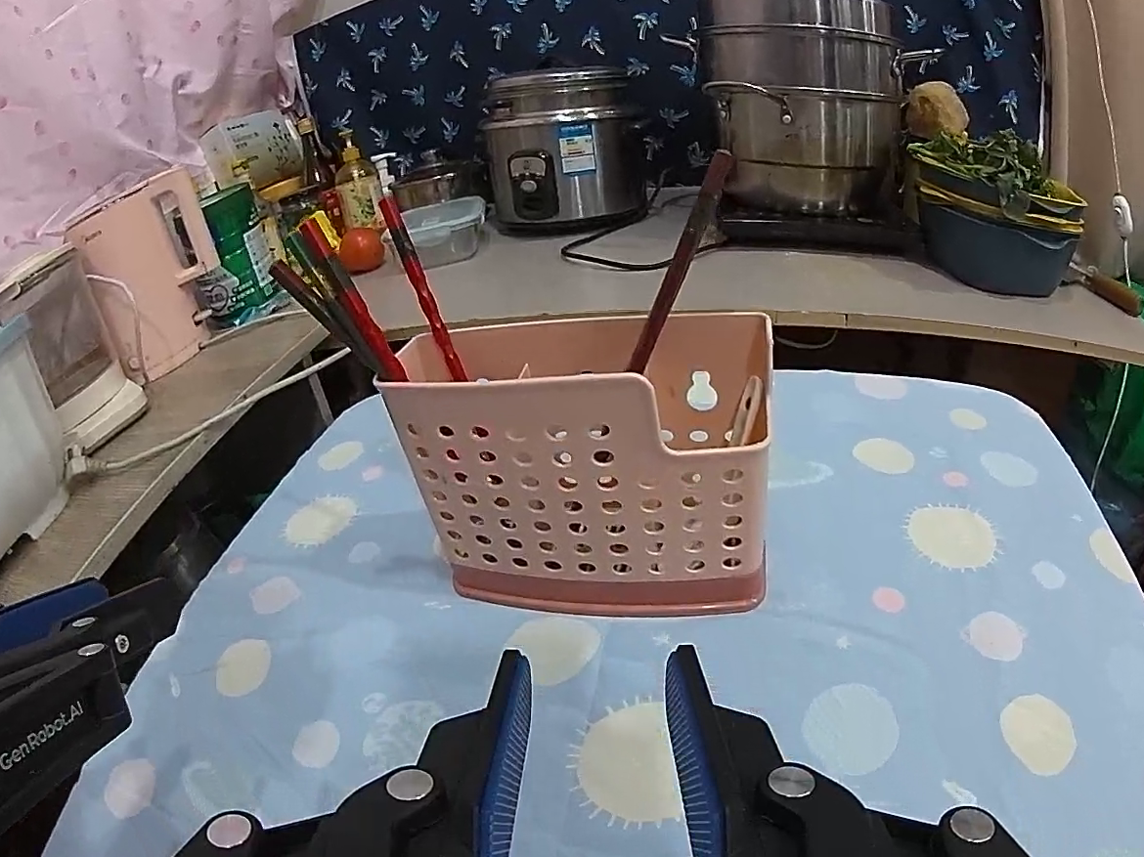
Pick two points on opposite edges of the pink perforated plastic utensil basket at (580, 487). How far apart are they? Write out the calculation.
True size ≈ 16.0 cm
Opposite edges: (574, 320), (574, 612)
Size in the image = 612 − 320 = 292 px
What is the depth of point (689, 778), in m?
0.091
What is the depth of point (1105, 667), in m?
0.245
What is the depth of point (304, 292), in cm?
24.0
